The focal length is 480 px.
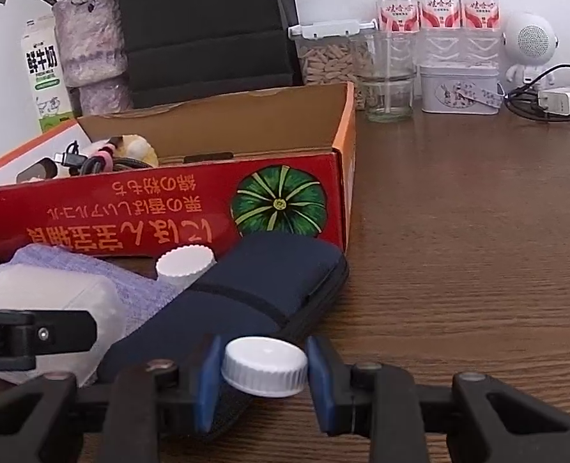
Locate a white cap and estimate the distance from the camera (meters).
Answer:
[265, 366], 0.119 meters

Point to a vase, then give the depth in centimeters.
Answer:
[88, 39], 66.9 centimeters

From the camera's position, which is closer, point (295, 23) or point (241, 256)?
point (241, 256)

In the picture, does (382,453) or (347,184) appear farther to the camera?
(347,184)

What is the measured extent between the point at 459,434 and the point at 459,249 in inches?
9.14

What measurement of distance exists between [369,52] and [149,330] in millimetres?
513

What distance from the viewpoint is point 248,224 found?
29.8 cm

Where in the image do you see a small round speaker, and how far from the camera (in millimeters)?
(529,42), 585 millimeters

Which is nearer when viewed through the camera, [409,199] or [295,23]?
[409,199]

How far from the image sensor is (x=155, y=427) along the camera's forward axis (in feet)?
0.23

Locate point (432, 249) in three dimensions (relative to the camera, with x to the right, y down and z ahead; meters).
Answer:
(0.096, 0.012, 0.301)

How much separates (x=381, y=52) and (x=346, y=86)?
0.17m

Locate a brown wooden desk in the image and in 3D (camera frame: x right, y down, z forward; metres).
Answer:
(519, 218), at (0.174, -0.010, 0.322)

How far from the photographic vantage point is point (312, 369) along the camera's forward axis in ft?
0.38

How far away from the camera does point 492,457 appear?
59 mm

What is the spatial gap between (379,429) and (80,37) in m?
0.77

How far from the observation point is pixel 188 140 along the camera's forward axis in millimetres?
524

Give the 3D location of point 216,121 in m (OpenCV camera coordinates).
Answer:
(-0.074, -0.120, 0.507)

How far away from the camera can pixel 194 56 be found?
0.66 metres

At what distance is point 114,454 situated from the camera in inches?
2.40

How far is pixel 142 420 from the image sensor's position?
0.233 feet
